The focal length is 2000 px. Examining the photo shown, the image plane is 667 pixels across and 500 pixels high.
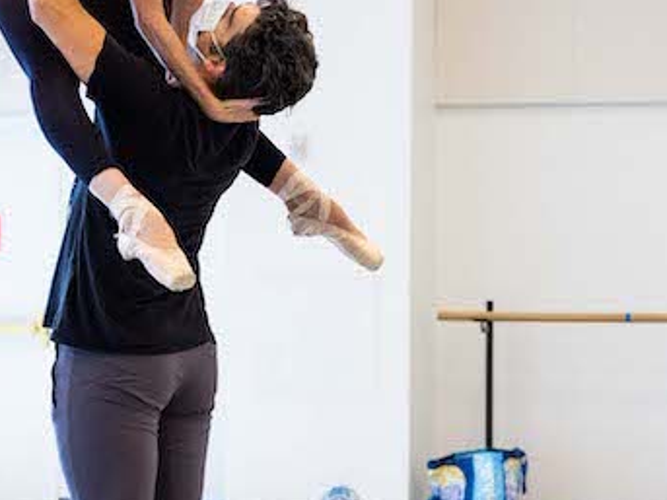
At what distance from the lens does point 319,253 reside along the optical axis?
28.6 ft

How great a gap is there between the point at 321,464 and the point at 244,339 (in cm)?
64

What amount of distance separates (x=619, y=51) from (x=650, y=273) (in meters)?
1.00

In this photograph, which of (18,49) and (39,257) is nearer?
(18,49)

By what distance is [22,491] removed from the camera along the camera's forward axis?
9.60 metres

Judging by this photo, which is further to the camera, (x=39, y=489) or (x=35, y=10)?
(x=39, y=489)

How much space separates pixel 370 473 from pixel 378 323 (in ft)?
2.14

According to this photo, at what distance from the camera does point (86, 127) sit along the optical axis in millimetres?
3130

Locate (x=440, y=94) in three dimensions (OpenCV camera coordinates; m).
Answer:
(0.49, -0.71, 9.14)

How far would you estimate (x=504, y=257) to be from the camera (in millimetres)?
9125

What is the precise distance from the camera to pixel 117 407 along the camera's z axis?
3220 millimetres

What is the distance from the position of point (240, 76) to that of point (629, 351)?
593 cm

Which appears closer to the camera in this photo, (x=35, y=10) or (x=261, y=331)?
(x=35, y=10)

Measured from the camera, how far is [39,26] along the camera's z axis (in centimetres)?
315

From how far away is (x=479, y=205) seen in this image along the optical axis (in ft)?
30.0

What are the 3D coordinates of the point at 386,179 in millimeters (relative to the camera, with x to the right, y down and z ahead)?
(226, -302, 8639)

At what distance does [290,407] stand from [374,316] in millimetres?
552

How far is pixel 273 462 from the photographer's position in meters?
8.75

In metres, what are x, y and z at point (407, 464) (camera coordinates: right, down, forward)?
(0.32, 0.92, 8.57)

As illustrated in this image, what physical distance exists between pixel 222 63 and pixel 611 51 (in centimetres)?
589

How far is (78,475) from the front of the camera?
10.6ft
